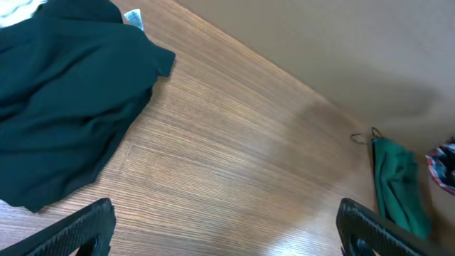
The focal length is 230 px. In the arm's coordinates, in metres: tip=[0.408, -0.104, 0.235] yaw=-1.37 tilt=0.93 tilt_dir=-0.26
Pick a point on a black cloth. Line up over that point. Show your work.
Black cloth: pixel (82, 63)
Going straight down, the gripper lands at: (127, 210)
Gap right in the picture ≈ -0.080 m
Gap up in the picture ≈ 0.153 m
Picture right, in the arm's axes = (cos(yaw), sin(yaw)) = (cos(-1.37), sin(-1.37)) = (0.199, -0.980)
Picture up, in the arm's axes = (-sin(yaw), cos(yaw)) = (0.980, 0.199)
Move = gap right × picture right + gap up × picture up = -0.080 × (0.199, -0.980) + 0.153 × (0.980, 0.199) = (0.134, 0.109) m
Target = tip + move = (0.408, -0.104) + (0.134, 0.109) = (0.542, 0.005) m
Distance to move = √(0.134² + 0.109²) = 0.173 m
Lined up already (within 0.02 m)? 0.173 ≥ 0.02, so no
